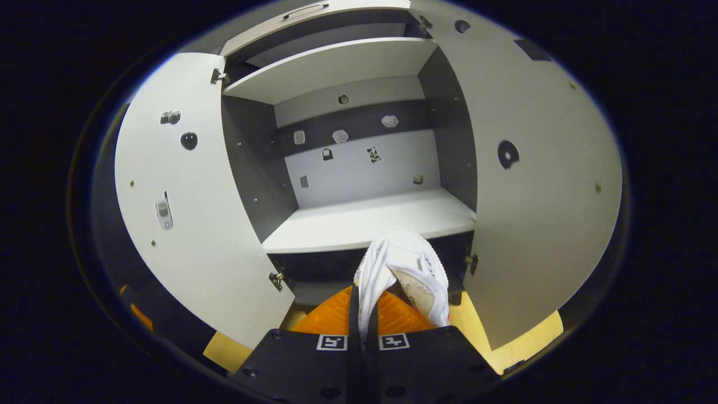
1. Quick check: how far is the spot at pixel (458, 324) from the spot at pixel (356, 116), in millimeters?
751 millimeters.
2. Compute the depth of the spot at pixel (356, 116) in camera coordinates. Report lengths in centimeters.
49.2 centimeters.
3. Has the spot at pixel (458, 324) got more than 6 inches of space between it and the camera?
Yes.
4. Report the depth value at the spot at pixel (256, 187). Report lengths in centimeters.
39.9 centimeters.
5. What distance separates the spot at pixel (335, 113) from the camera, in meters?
0.494 meters.
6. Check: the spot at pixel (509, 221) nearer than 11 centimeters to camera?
No.
